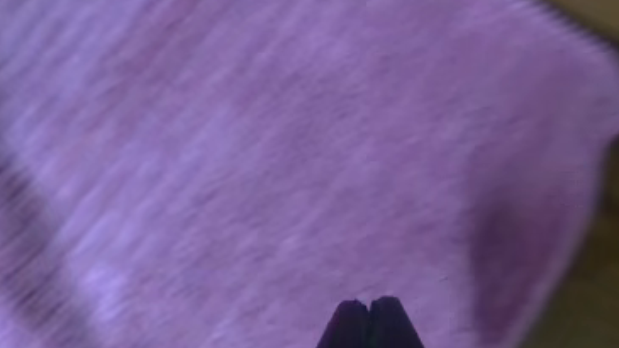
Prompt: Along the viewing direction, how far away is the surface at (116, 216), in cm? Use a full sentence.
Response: From the lens, the surface at (116, 216) is about 15.9 centimetres away.

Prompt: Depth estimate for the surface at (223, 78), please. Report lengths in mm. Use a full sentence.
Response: The range from the camera to the surface at (223, 78) is 152 millimetres.

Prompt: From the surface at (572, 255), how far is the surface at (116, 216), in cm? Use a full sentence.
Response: The real-world distance between the surface at (572, 255) and the surface at (116, 216) is approximately 12.2 centimetres.

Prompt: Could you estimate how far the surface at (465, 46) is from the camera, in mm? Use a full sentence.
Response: The camera sees the surface at (465, 46) at a depth of 138 millimetres.

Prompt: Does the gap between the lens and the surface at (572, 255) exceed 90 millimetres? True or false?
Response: True.

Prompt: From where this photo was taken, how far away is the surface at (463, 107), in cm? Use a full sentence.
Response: Along the camera's viewing axis, the surface at (463, 107) is 13.8 centimetres out.

